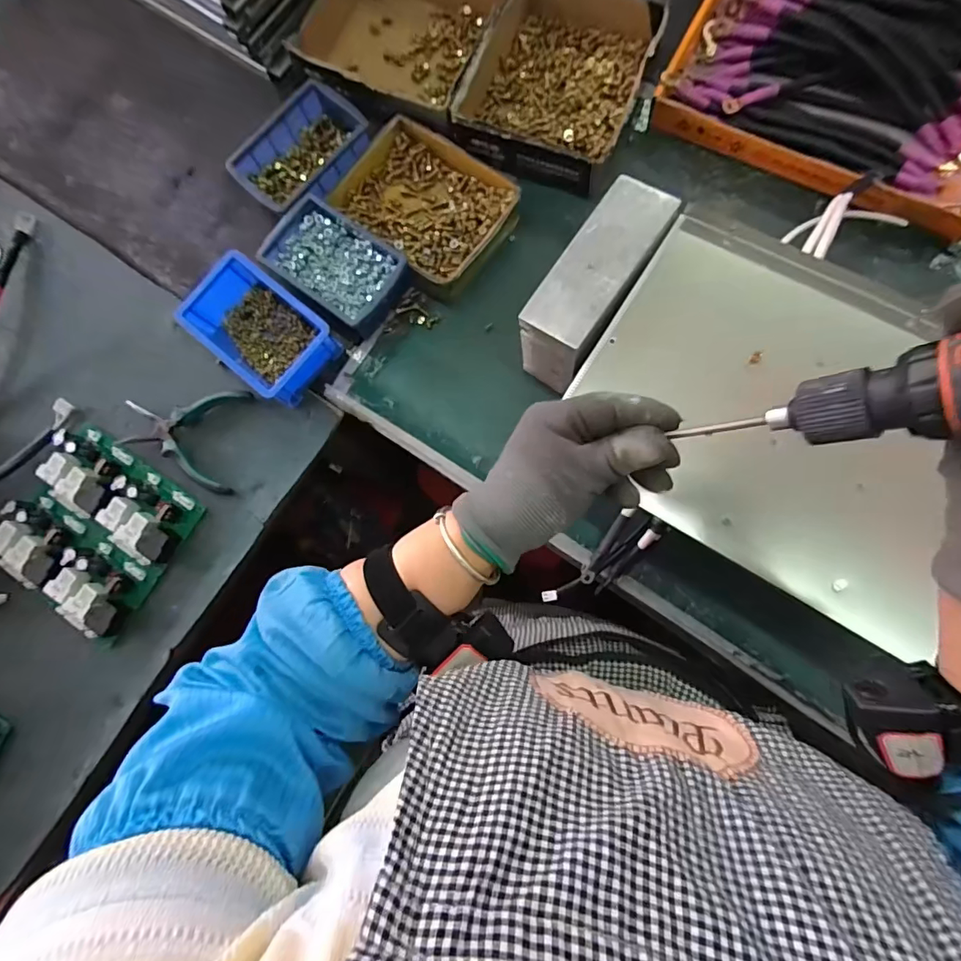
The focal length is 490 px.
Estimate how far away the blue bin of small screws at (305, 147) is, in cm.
55.8
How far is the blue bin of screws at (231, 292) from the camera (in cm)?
53.3
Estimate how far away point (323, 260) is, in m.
0.52
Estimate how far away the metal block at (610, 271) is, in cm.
46.8
